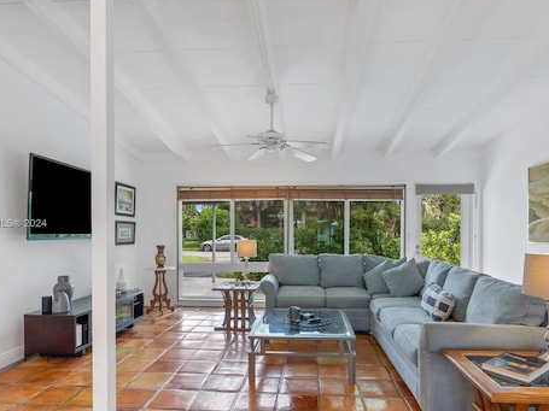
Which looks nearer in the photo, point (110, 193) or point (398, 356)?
point (110, 193)

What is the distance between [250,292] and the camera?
15.3 ft

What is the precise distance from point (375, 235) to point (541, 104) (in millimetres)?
2771

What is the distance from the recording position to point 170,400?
267 centimetres

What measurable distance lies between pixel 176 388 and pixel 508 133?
506cm

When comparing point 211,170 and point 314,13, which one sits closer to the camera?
point 314,13

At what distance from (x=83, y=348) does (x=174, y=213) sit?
9.29 feet

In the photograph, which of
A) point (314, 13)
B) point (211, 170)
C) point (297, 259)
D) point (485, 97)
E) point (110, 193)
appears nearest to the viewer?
point (110, 193)

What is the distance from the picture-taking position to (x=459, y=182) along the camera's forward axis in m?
5.84

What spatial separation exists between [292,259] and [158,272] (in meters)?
2.14

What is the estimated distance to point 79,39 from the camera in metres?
3.20

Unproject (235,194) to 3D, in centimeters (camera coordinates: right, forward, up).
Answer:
(-64, 615, 17)

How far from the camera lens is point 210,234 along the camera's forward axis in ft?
20.4

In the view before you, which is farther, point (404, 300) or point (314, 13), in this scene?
point (404, 300)

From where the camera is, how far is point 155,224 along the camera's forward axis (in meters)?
6.18

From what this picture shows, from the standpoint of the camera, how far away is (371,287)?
15.2 ft

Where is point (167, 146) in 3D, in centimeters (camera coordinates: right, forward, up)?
(-160, 560, 87)

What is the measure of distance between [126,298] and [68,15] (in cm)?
299

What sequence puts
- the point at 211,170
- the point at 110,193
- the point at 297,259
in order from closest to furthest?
the point at 110,193, the point at 297,259, the point at 211,170

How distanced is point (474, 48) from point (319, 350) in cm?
317

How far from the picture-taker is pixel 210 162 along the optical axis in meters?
6.20

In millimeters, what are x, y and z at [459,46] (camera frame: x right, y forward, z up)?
(1564, 3191, 1342)

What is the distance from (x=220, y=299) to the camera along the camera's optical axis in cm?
607
